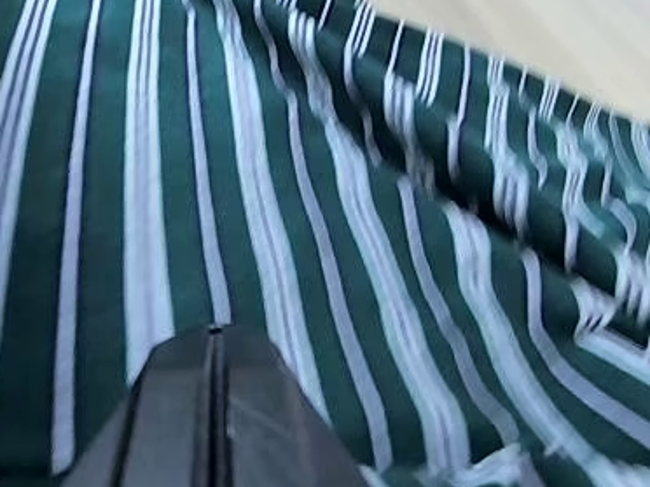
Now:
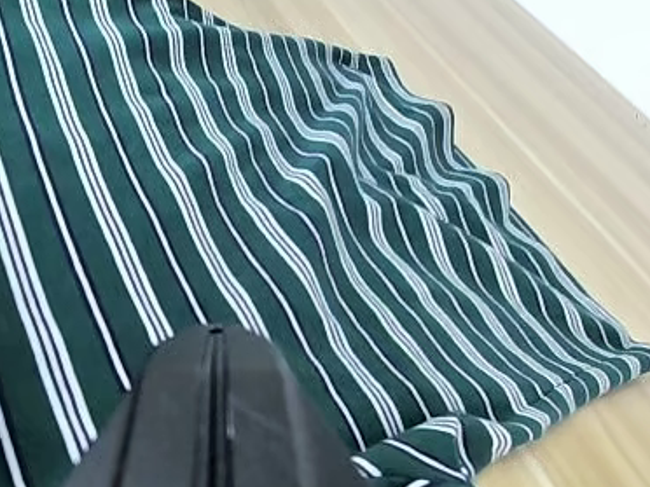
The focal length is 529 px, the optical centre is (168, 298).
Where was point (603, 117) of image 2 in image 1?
out of view
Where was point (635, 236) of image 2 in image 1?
out of view
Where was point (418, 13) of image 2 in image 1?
out of view
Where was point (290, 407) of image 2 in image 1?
on the gripper
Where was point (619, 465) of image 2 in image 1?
out of view
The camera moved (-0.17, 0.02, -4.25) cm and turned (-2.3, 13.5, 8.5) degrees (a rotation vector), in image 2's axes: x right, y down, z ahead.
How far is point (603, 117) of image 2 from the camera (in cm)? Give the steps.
Match in image 1: out of view, so can't triangulate
Depth ≈ 59.6 cm
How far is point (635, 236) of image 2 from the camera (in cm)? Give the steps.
Match in image 1: out of view, so can't triangulate
Depth ≈ 43.7 cm
